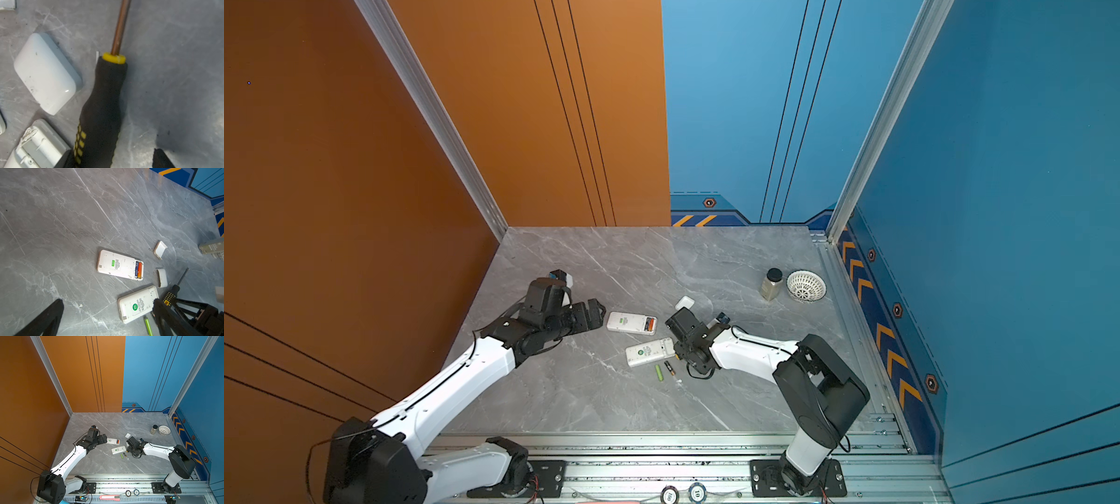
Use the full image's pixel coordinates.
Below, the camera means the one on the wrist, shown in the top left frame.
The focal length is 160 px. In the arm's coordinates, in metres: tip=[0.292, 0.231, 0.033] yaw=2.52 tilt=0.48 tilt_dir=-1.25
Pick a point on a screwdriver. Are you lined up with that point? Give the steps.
Screwdriver: pixel (101, 113)
Spot straight below the gripper: (114, 153)
Gap right in the picture ≈ -0.006 m
Gap up in the picture ≈ 0.027 m
Picture right, in the arm's axes = (cos(yaw), sin(yaw)) = (cos(2.52), sin(2.52)) = (-0.813, 0.582)
Picture up, in the arm's axes = (-sin(yaw), cos(yaw)) = (-0.582, -0.813)
Move = gap right * picture right + gap up * picture up = -0.006 * (-0.813, 0.582) + 0.027 * (-0.582, -0.813) = (-0.011, -0.025) m
Goal = tip + move = (0.292, 0.231) + (-0.011, -0.025) = (0.281, 0.206) m
Distance to move = sqrt((-0.011)^2 + (-0.025)^2) = 0.027 m
Lined up (within 0.02 m)? 0.027 >= 0.02, so no
